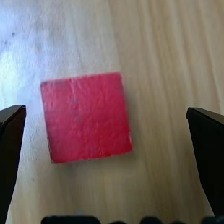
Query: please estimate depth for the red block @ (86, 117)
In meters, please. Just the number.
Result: 0.137
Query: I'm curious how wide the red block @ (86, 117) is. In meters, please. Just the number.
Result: 0.040
